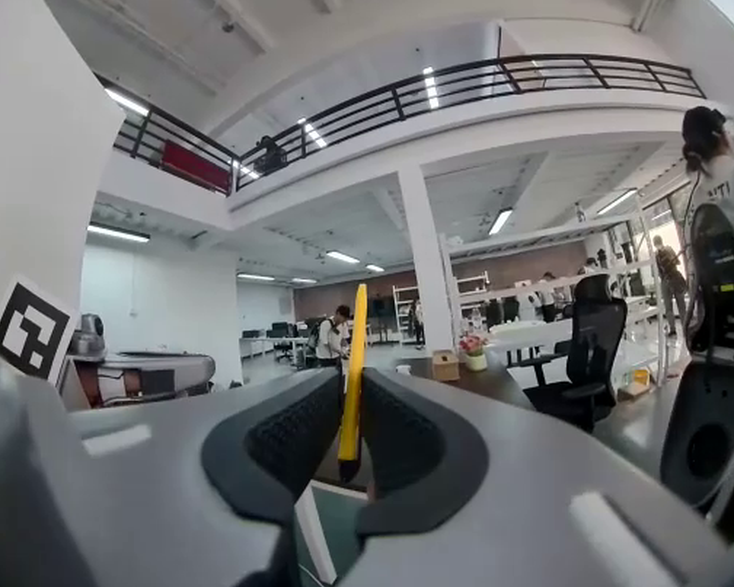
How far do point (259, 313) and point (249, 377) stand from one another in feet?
5.013

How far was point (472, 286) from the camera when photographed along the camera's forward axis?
520.2 centimetres

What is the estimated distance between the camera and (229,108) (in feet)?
8.580

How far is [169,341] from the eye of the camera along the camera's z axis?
2.568 m

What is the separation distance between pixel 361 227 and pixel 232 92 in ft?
11.826

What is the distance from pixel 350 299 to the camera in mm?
5446

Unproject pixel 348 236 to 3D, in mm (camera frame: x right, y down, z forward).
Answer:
(-332, -1041, 3906)

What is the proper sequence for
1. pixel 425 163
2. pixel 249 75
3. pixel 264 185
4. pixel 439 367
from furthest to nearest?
pixel 249 75
pixel 264 185
pixel 425 163
pixel 439 367

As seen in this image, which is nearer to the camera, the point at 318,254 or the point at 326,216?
the point at 326,216

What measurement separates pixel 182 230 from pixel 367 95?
3252 millimetres

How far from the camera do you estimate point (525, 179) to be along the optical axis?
219.1cm

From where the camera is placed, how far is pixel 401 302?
18.871 feet

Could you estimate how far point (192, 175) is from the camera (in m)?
2.093

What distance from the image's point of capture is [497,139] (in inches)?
54.94

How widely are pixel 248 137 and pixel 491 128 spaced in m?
5.662

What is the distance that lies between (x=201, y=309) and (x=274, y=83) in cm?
382.5

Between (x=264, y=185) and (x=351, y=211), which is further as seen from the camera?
(x=351, y=211)

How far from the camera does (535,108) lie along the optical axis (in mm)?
1191

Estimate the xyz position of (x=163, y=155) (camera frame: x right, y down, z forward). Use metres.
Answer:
(-2.414, -1.574, 1.672)

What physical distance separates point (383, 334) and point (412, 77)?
18.046 ft

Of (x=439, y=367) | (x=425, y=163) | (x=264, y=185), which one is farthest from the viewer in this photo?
(x=264, y=185)

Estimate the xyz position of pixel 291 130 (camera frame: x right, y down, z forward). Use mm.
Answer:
(-967, -2103, 2285)
